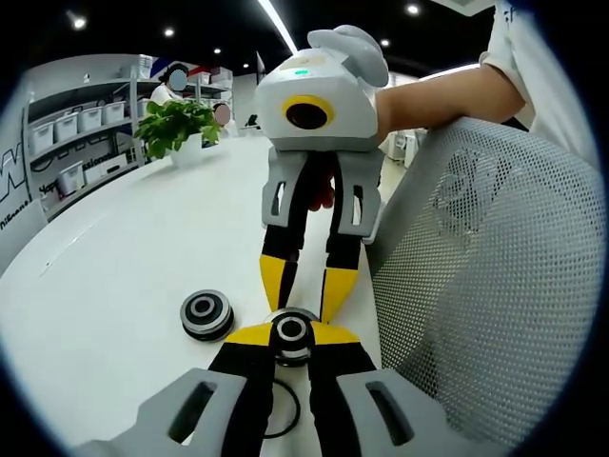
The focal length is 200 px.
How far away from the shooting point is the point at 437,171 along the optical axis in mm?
170

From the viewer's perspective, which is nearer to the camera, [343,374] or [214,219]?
[343,374]

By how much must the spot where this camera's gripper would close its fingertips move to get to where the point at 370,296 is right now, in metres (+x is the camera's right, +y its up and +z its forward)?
(0.061, 0.000, 0.052)

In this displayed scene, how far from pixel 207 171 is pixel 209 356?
568mm

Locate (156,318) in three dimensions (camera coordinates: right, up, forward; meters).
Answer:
(-0.128, -0.078, 0.135)

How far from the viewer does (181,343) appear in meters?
0.120

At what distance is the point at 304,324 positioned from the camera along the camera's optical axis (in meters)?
0.122

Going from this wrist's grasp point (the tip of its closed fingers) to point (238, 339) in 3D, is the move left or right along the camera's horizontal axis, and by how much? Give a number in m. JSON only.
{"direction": "left", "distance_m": 0.033}

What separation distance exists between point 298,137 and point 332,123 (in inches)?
1.09

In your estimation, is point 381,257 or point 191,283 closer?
point 191,283

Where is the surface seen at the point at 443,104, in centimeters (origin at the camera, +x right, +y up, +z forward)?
(15.8, 13.9, 14.3)

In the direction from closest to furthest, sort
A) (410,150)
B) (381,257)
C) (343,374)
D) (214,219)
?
(343,374) < (381,257) < (214,219) < (410,150)

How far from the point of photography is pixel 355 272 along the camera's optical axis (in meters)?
0.125

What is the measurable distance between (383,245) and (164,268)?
0.257 meters

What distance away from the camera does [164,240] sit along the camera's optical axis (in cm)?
24.3

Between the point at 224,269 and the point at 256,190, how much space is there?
23.3 cm

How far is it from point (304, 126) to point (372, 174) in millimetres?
55

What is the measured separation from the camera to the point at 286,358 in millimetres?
110

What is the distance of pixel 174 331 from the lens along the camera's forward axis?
128 mm

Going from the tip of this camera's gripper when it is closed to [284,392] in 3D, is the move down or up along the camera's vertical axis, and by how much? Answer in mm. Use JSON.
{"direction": "down", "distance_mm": 43}

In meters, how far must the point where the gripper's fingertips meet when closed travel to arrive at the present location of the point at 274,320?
0.023

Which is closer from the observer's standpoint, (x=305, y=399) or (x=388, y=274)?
(x=305, y=399)

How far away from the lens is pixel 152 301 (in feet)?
0.495

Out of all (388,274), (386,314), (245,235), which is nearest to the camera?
(386,314)

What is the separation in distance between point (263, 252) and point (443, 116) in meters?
0.236

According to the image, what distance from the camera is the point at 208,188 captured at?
41.9cm

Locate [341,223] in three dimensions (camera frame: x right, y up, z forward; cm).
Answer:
(2.7, 0.6, 12.9)
